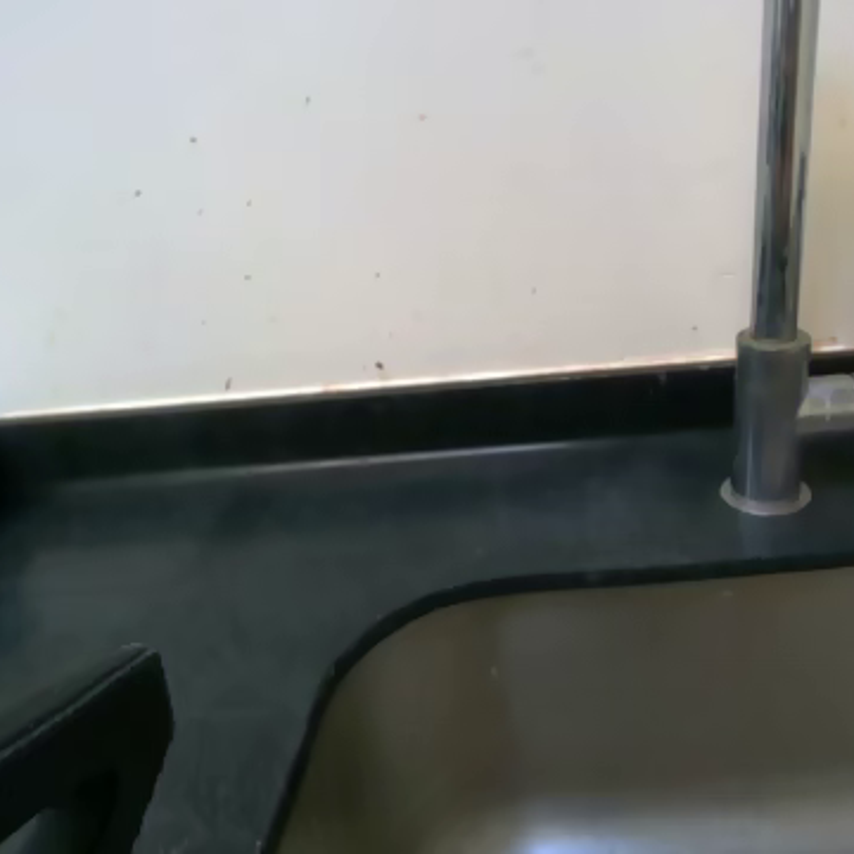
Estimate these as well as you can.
In gripper-forward terms, how far away is the faucet at (774, 262) from the tips?
Answer: 29.9 cm
For alignment with the faucet at (774, 262), what lateral step should the arm take?
Answer: Right: 10.5 cm
